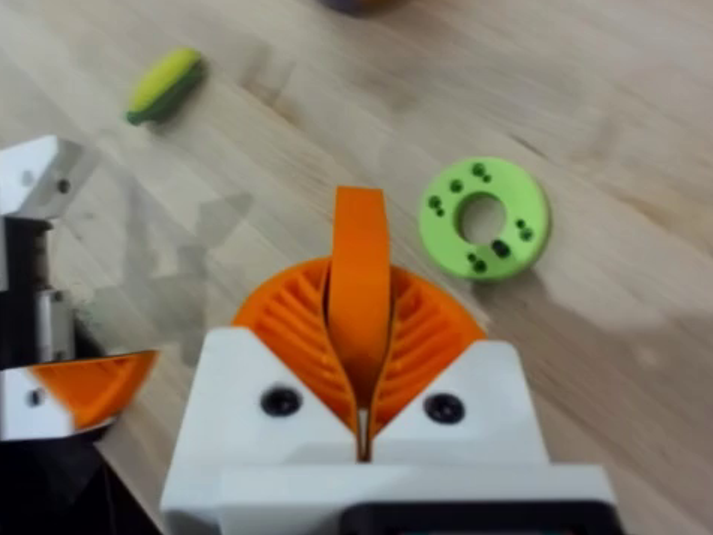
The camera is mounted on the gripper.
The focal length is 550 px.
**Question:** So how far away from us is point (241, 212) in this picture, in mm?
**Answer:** 478

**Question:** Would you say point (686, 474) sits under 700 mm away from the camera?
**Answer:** Yes.

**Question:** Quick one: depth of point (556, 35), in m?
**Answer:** 0.394

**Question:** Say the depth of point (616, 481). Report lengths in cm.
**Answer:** 35.5

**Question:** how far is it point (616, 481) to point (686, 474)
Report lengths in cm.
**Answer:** 4.1

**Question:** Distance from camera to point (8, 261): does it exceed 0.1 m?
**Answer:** Yes.

